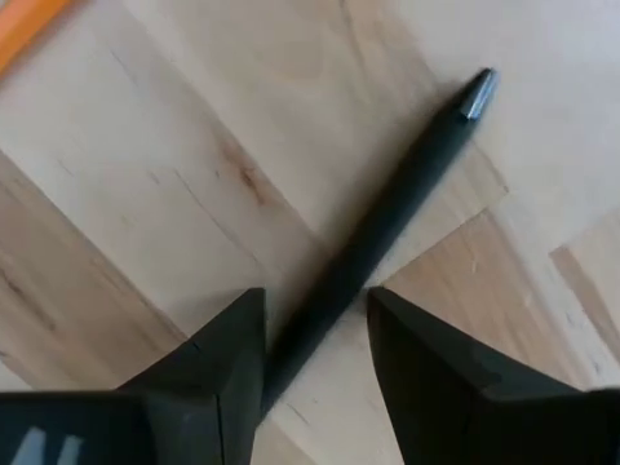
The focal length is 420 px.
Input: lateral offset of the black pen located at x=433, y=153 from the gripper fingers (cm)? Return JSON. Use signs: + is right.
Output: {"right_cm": 2.4}
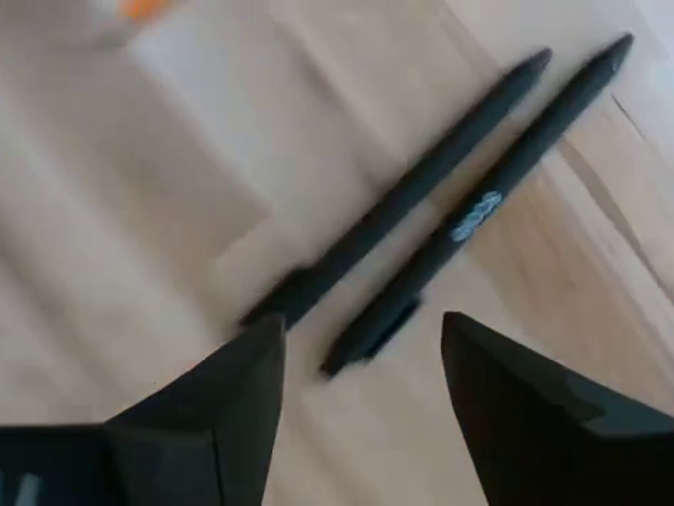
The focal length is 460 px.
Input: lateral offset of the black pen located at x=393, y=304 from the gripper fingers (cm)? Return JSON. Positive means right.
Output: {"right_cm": 1.3}
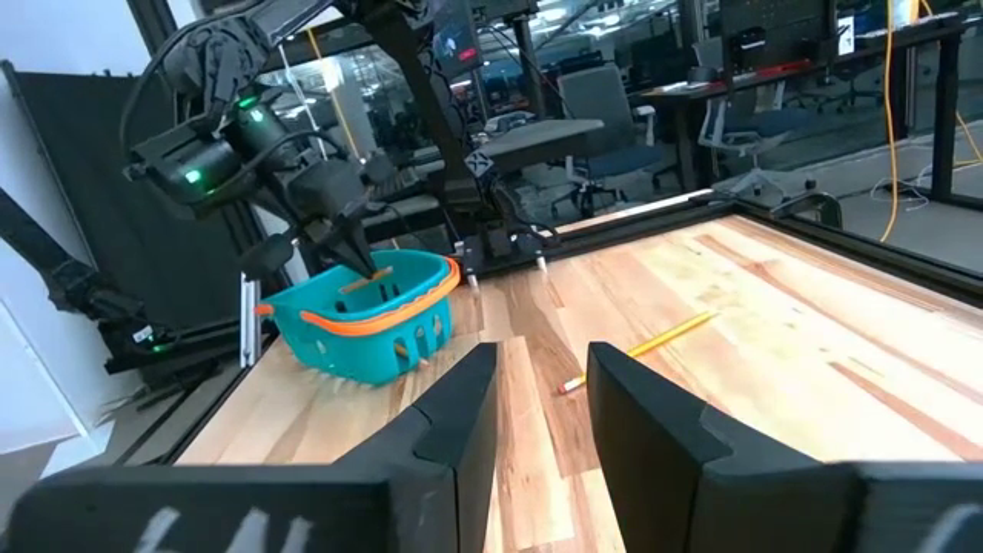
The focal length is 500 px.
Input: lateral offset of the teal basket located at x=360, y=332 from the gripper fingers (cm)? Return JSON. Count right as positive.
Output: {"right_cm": -14.3}
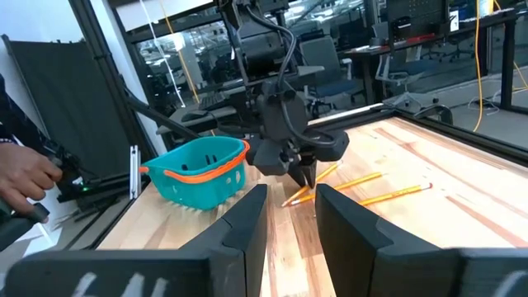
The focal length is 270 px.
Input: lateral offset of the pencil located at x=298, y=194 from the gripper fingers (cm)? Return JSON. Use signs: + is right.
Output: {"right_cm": 4.4}
